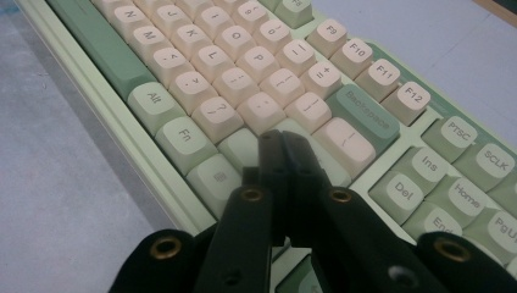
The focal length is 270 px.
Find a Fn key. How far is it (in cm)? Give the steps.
Position in the image: (184, 137)
Edges: (169, 122), (199, 162)
Size in pixels = sqrt((199 - 169)^2 + (162 - 122)^2) = 50 px
True size: about 2.2 cm
Distance from the camera = focal length * true size / size in pixels = 270 * 2.2 / 50 = 11.9 cm
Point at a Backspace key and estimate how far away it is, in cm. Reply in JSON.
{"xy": [365, 110], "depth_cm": 12.7}
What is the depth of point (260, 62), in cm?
13.6
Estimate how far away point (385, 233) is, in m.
0.06
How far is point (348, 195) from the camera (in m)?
0.07
